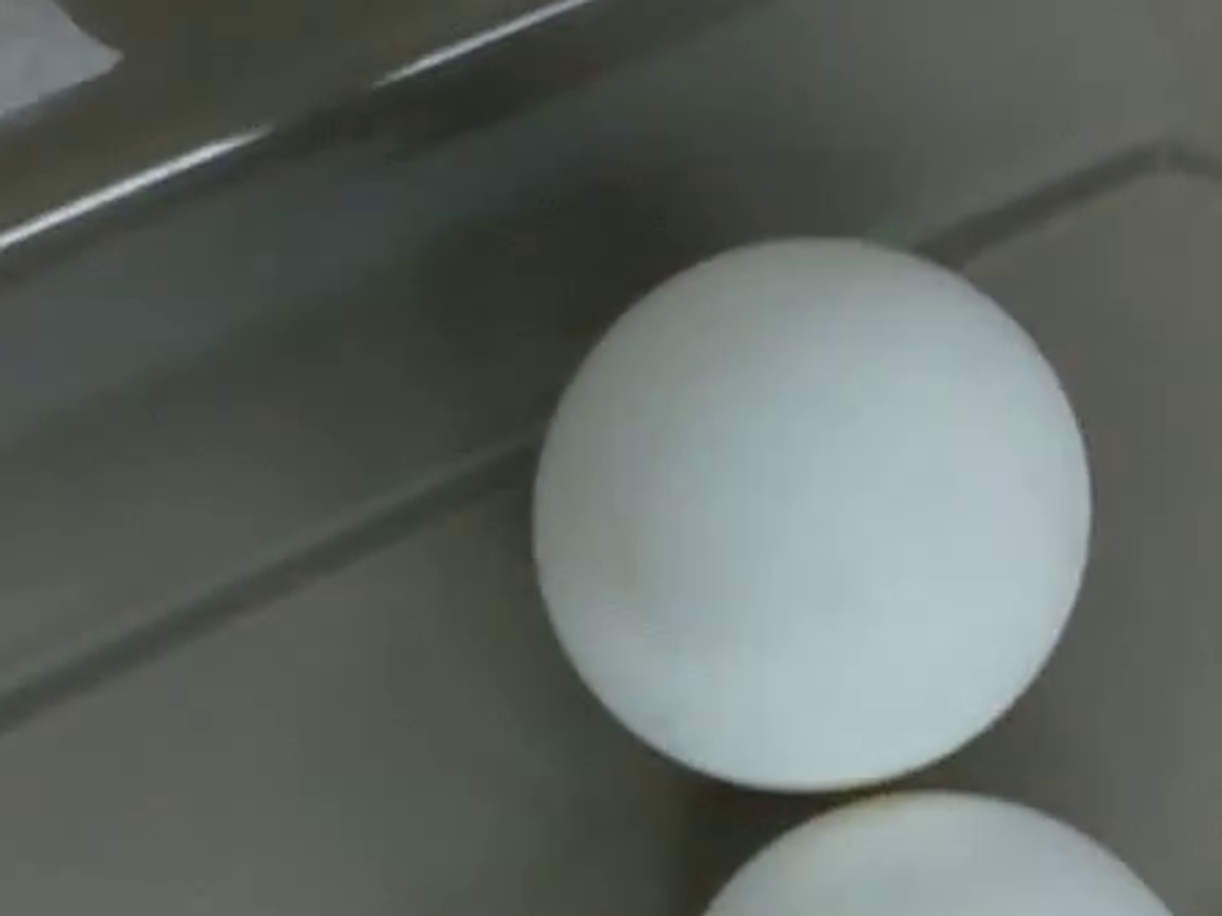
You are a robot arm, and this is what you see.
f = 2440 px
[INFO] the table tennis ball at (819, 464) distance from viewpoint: 16.7 centimetres
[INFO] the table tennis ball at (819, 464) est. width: 3.9 centimetres
